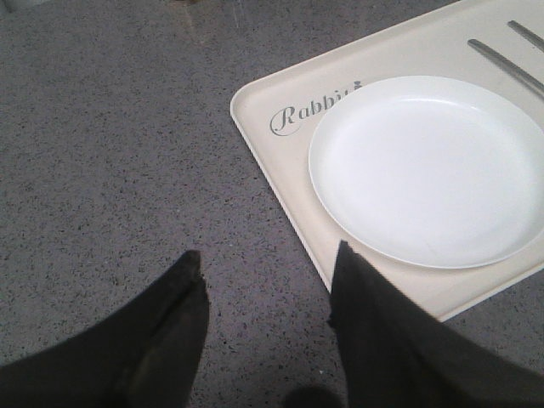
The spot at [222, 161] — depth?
Approximately 37.0cm
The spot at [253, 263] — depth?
Approximately 31.2cm
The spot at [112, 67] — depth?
Approximately 46.2cm
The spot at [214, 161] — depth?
Approximately 37.1cm
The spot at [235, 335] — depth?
Approximately 28.3cm
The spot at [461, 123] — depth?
Approximately 36.2cm
